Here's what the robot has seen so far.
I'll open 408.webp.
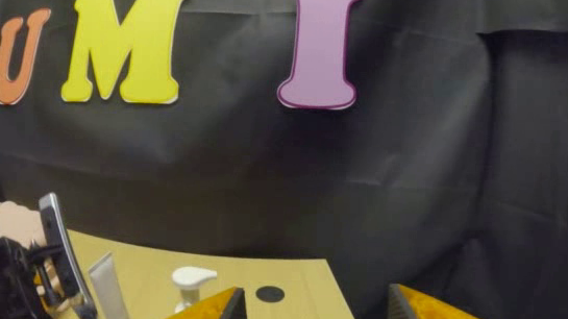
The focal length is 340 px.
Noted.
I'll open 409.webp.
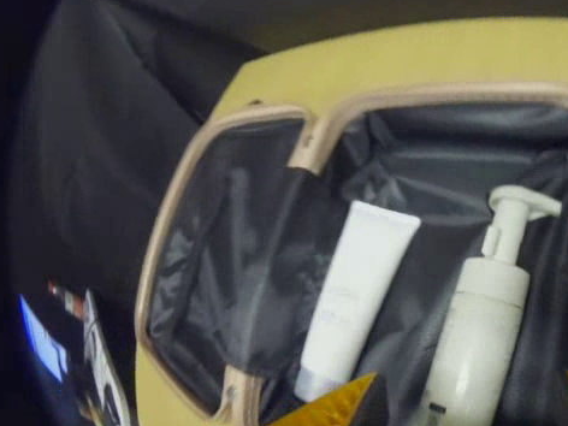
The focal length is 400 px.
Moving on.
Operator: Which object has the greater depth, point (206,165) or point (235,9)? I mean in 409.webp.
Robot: Point (235,9)
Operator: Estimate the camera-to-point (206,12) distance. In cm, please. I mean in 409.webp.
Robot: 54.2 cm
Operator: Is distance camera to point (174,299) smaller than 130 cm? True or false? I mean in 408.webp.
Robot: True
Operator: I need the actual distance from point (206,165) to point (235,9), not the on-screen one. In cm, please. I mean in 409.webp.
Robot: 32.2 cm
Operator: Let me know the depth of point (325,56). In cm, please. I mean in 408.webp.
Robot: 65.6 cm
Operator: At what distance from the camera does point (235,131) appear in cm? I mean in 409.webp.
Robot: 39.4 cm
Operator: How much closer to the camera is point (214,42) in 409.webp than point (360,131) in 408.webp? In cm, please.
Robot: 10.5 cm
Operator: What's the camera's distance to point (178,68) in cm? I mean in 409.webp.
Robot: 63.7 cm
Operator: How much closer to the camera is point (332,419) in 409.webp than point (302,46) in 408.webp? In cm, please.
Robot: 54.0 cm
